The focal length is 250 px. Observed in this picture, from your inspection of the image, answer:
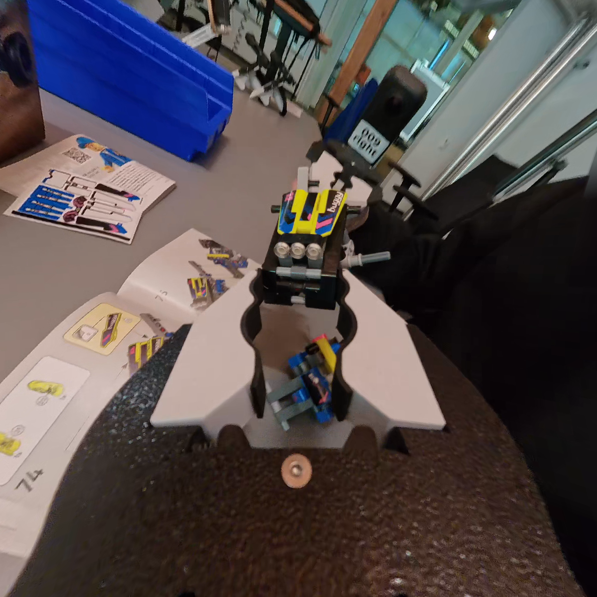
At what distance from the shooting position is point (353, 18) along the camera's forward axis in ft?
14.116

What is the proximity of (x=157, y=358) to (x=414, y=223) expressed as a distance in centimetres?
122.6

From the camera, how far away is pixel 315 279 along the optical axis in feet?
0.414

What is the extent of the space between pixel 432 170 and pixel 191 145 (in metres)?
4.307

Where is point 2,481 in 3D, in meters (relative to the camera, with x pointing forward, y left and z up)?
(0.118, 0.139, -0.086)

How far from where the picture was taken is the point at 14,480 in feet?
0.392

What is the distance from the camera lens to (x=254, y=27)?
4013 millimetres

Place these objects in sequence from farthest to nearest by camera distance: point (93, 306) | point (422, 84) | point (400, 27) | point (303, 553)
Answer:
point (400, 27) → point (422, 84) → point (93, 306) → point (303, 553)

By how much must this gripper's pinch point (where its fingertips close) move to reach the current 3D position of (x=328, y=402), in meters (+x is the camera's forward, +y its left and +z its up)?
(0.032, -0.022, -0.091)

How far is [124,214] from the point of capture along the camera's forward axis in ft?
0.828

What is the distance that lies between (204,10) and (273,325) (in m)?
5.492

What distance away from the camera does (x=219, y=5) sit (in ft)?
2.566

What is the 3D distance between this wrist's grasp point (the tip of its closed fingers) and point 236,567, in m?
0.127

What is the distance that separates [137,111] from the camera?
34.0cm

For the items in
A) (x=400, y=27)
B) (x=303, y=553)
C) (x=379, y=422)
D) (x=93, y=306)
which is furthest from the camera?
(x=400, y=27)

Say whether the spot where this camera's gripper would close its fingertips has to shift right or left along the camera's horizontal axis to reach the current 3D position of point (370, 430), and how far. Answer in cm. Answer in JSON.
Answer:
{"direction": "right", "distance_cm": 1.7}

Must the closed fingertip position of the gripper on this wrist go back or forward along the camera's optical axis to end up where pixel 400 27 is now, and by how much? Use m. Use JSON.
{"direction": "forward", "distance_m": 4.363}

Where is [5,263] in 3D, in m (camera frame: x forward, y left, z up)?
(0.176, 0.206, 0.024)

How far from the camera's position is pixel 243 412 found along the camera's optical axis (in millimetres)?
70

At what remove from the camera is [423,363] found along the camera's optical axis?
0.079 m

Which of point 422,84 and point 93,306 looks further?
point 422,84

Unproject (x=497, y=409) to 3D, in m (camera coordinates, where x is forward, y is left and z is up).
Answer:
(0.245, -0.195, -0.108)

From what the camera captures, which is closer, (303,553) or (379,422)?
(303,553)

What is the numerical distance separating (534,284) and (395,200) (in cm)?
144.6

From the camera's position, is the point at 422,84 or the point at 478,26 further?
the point at 478,26

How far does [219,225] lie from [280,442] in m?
0.261

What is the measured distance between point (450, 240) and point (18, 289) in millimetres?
477
